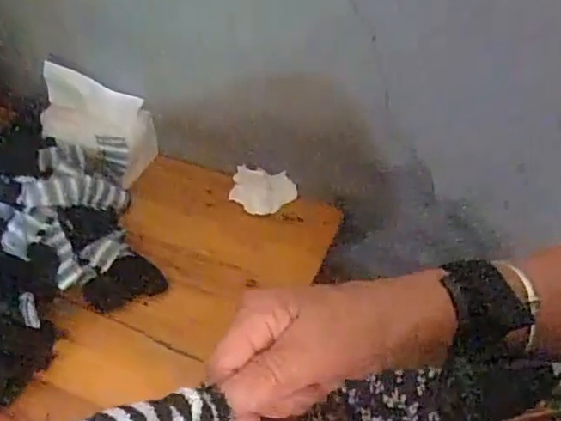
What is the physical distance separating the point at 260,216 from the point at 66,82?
10.87 inches

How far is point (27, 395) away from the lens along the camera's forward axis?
21.67 inches

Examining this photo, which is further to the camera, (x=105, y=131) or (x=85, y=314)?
(x=105, y=131)

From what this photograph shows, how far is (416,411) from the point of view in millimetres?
515

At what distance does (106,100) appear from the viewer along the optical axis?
0.712m

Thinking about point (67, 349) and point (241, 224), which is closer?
point (67, 349)

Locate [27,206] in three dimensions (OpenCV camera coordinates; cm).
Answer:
(-25.5, -0.3, 58.9)

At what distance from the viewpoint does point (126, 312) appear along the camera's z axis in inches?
24.41

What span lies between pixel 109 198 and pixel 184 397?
1.382 ft

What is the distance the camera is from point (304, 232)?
2.369ft

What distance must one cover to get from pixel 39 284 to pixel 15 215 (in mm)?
74

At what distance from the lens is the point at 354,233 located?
27.93 inches

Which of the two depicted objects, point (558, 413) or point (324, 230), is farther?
point (324, 230)

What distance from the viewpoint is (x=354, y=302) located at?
12.27 inches

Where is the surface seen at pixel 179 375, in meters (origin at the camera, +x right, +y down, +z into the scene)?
(-0.102, 0.167, 0.576)

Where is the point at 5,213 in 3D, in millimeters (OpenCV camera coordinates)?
(-272, 4, 579)

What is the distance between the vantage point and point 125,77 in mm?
726

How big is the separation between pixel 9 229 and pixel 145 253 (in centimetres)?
15.0

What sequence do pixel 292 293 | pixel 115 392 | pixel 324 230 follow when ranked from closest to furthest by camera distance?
pixel 292 293
pixel 115 392
pixel 324 230

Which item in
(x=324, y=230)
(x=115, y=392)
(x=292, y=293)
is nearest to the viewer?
(x=292, y=293)

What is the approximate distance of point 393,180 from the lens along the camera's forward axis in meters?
0.674

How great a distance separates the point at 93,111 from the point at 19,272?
227mm

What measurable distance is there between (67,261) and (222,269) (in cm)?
16.9
